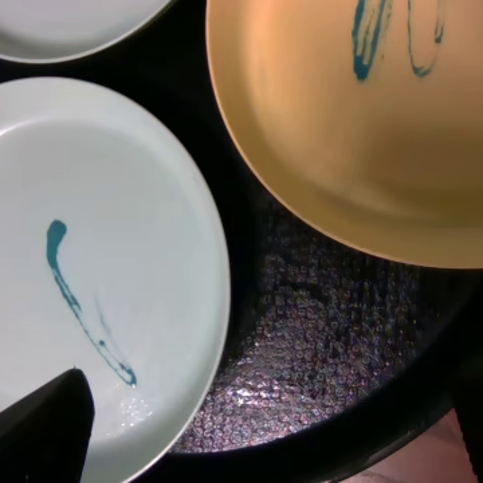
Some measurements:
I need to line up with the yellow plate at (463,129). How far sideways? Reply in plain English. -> The side-to-side move that centers the gripper on the yellow plate at (463,129) is 2.8 inches right.
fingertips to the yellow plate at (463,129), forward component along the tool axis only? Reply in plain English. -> Looking down the gripper's axis, the fingertips are behind the yellow plate at (463,129) by 3.3 inches.
